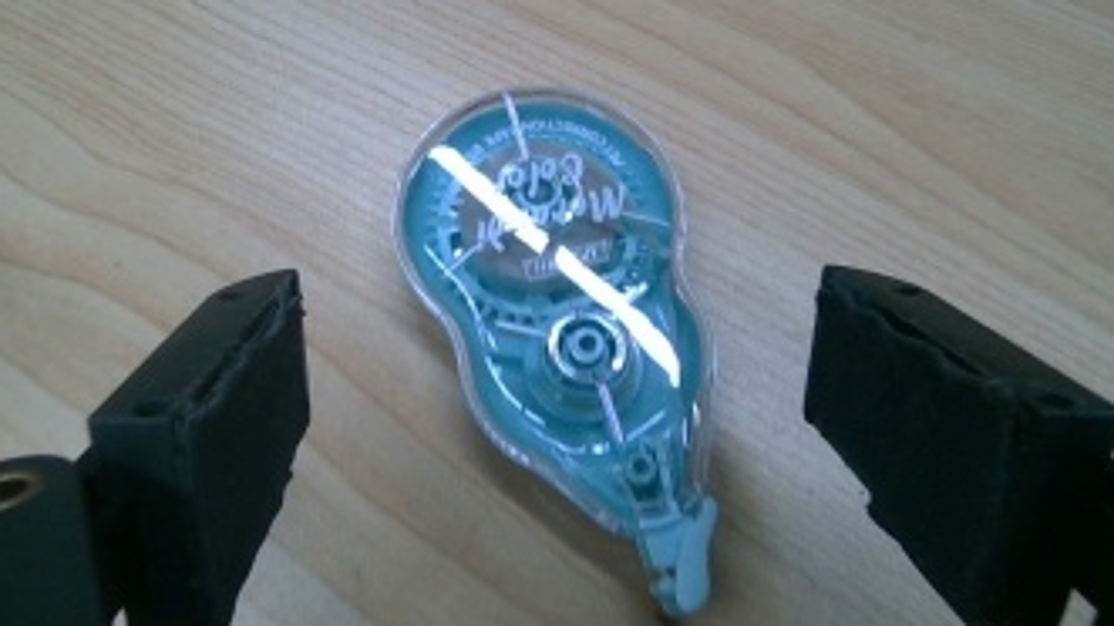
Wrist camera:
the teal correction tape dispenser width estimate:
40 millimeters
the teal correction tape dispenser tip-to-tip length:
89 millimeters
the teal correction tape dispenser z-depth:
126 millimeters
